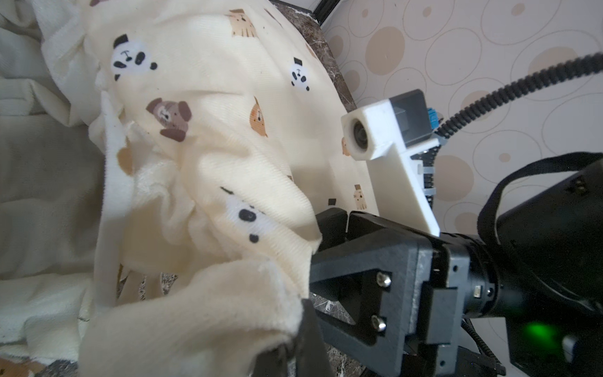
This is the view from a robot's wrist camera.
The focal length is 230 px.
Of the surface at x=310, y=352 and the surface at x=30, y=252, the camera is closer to the surface at x=310, y=352.
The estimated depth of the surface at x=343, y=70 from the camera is 69.7 centimeters.
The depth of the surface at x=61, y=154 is 20.7 centimeters.
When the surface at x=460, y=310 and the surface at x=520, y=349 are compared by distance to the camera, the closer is the surface at x=460, y=310.
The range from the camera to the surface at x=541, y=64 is 43.0 centimeters.
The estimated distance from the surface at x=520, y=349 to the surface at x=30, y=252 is 36.5 centimeters.
